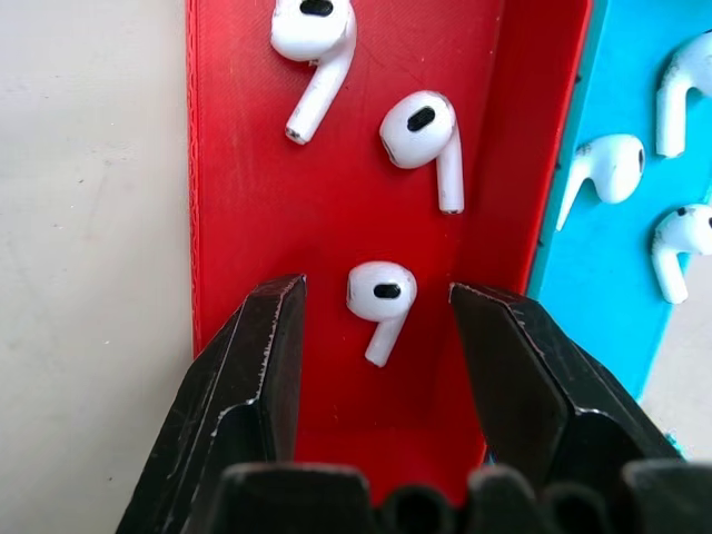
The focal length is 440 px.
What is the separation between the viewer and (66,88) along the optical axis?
3.82 inches

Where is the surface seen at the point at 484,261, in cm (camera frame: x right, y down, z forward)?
(3.2, -0.1, 10.5)

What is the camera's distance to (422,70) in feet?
0.338

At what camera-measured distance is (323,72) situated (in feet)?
0.307

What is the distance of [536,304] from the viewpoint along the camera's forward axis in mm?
83

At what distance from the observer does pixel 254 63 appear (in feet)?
0.317

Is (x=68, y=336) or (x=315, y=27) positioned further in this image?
(x=68, y=336)

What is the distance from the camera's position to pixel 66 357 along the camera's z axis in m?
0.113

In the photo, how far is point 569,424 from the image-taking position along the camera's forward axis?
0.200 ft

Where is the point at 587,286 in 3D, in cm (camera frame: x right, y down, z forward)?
(6.9, 0.6, 12.7)

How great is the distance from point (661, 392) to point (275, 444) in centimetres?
14.8

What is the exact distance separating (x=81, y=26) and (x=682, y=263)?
0.170 metres

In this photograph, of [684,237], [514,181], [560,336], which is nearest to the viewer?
[560,336]

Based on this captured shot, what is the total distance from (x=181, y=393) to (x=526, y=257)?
0.068m

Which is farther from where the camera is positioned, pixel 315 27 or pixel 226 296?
pixel 226 296

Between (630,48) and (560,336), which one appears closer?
(560,336)

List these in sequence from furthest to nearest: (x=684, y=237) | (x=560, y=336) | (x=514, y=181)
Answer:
(x=684, y=237)
(x=514, y=181)
(x=560, y=336)

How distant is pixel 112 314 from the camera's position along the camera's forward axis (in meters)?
0.112

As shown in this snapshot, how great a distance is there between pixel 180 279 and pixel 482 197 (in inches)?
3.08

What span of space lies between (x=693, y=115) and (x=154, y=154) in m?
0.139

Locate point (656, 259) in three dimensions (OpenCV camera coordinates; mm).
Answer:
(89, -2, 126)

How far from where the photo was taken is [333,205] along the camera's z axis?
109 mm

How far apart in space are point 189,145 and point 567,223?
100 millimetres
